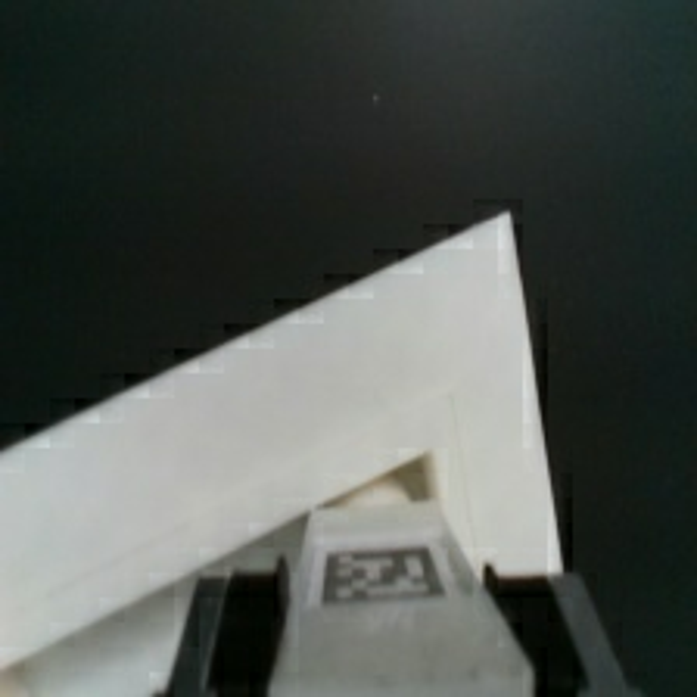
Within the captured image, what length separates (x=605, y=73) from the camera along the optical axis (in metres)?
0.148

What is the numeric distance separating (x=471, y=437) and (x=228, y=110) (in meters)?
0.085

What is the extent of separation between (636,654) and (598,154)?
3.50 inches

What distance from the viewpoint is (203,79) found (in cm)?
14.1

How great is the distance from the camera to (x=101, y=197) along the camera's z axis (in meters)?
0.140

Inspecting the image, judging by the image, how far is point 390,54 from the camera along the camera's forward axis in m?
0.144

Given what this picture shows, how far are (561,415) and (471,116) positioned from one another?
5.8 centimetres

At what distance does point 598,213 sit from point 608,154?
0.010 m

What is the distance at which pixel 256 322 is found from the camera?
0.474ft

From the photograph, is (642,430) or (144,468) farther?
(642,430)

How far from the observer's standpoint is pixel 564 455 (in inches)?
5.97

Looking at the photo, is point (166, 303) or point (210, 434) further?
point (166, 303)

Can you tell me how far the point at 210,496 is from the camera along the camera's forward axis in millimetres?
116

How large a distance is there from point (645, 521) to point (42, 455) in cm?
16.9

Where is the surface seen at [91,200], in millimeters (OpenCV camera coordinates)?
(-74, -23, 140)

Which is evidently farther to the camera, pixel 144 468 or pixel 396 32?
pixel 396 32

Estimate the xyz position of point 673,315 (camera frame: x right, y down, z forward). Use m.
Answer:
(0.099, -0.005, 0.152)

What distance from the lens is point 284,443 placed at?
11.7 centimetres

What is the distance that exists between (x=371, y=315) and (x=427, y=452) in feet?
0.077

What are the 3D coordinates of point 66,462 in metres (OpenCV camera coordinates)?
(-0.066, 0.015, 0.114)

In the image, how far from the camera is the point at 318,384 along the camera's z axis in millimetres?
117
